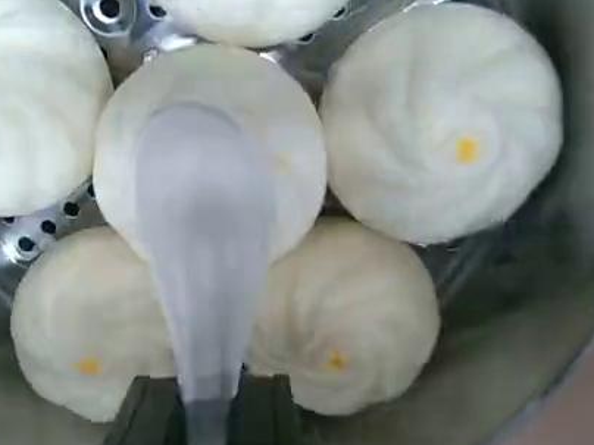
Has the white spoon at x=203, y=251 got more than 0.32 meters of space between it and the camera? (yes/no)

No

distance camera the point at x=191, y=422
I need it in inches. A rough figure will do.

It's roughly 5 inches from the lens.

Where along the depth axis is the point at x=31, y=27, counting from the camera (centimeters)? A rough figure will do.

Maybe 17 centimeters.

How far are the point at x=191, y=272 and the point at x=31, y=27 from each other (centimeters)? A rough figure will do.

The distance is about 9 centimeters.

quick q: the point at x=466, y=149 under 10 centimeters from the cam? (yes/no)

No

